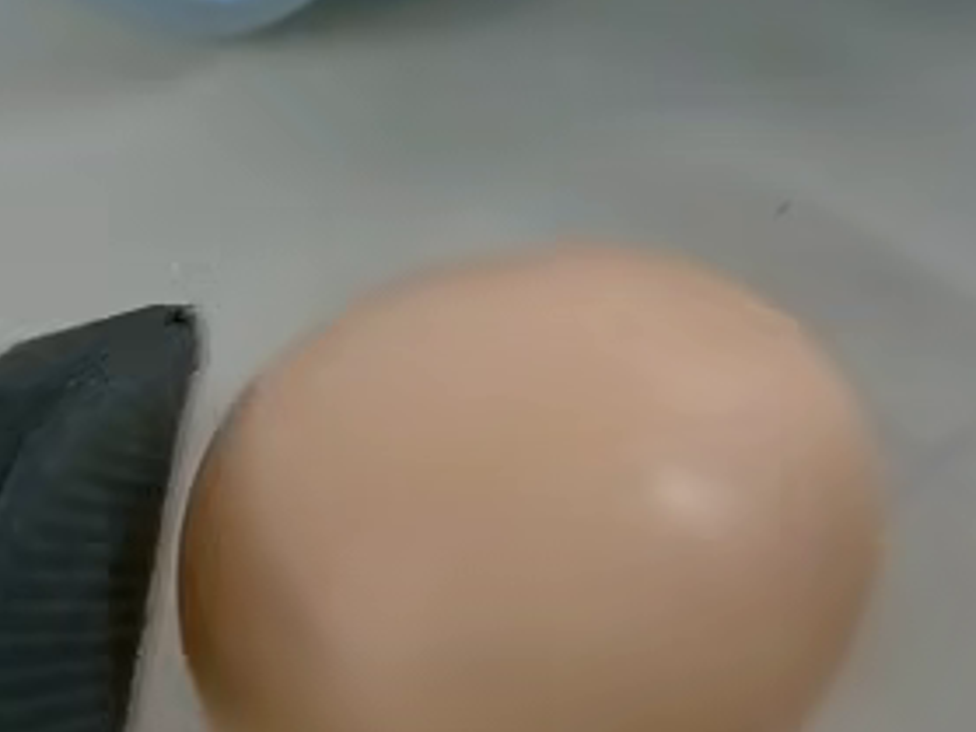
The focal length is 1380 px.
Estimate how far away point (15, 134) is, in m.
0.134
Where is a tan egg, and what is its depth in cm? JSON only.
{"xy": [536, 534], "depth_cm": 7.8}
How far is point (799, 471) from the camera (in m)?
0.086
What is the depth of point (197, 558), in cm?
8.4
